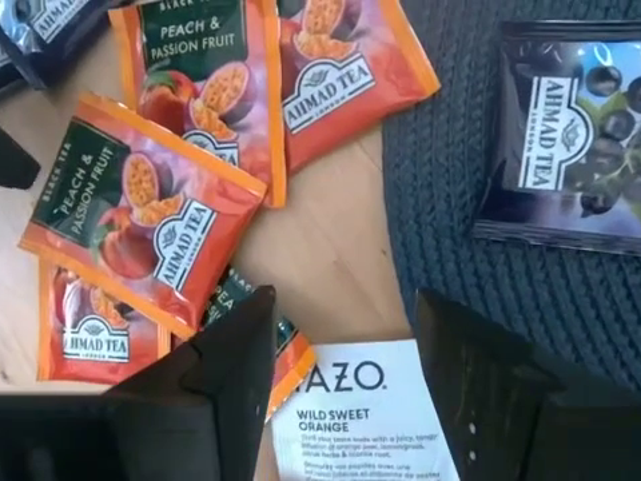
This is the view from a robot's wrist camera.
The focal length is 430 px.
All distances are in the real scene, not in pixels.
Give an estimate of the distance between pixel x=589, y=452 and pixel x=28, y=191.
approx. 0.210 meters
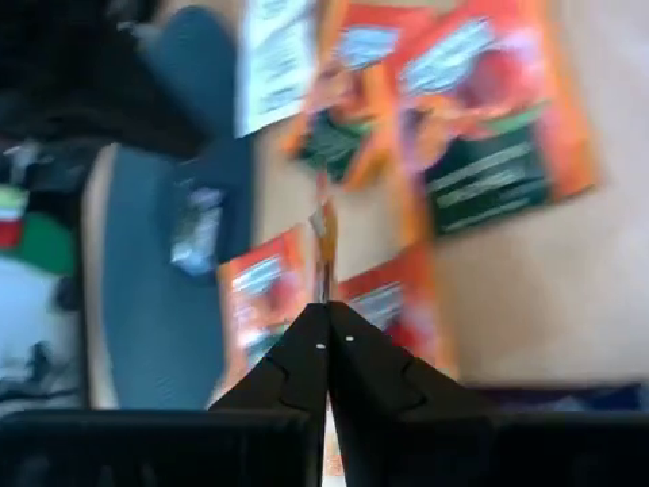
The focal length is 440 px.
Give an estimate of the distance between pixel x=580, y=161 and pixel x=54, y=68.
approx. 0.177 meters
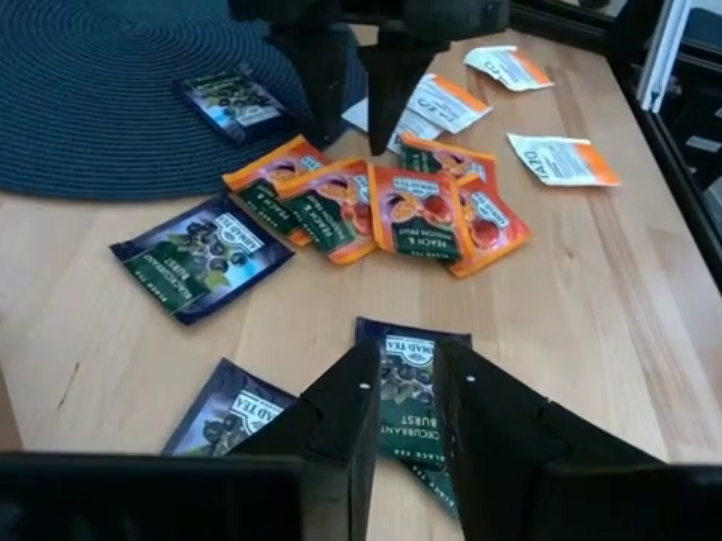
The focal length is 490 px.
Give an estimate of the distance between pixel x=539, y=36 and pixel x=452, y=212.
approx. 0.368 meters
